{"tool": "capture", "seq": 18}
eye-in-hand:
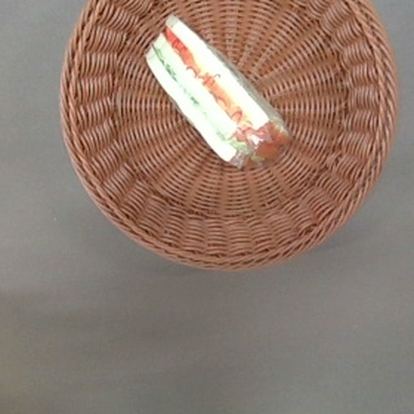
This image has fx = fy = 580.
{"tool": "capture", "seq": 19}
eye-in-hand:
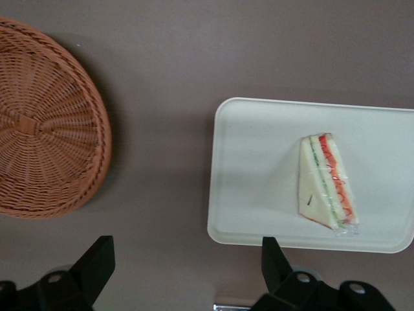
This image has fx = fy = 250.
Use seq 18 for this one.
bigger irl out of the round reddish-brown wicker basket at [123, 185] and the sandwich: the round reddish-brown wicker basket
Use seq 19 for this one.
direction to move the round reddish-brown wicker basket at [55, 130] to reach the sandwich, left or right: right
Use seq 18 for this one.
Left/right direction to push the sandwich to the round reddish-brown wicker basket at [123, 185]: left.
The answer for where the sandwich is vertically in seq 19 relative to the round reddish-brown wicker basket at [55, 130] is down.
